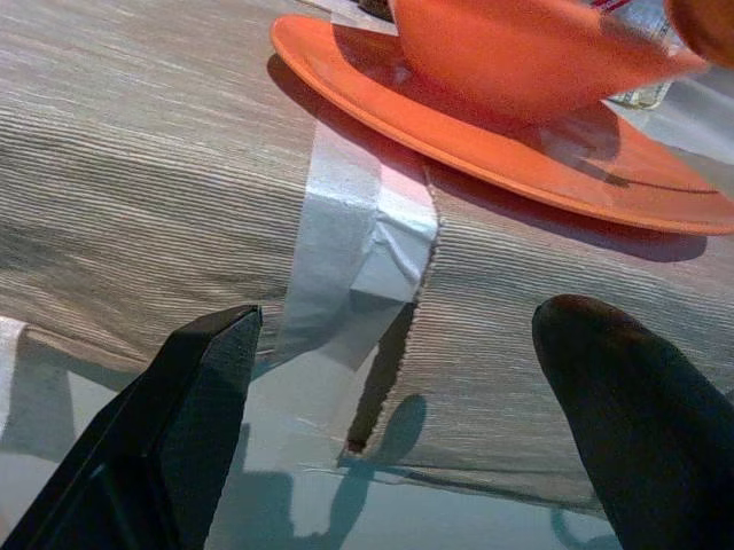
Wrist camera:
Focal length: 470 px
Camera-to-point [335, 183] range (centimeters)? Just the number.
15.1
distance point [426, 210] and point [293, 474]
(in centimeters) Just the number.
22.5
Depth order question: does point [284, 496] come after point [673, 301] going away from the camera? (yes/no)
Yes
Give the depth of point [426, 210] relative to the camera. (in centimeters) Just the number.
15.8
Which is at a greater distance from the camera, point [293, 474] or point [565, 287]?
point [293, 474]
Where along the depth axis is point [504, 327], counting from the camera (centimeters)? Just the number.
17.3
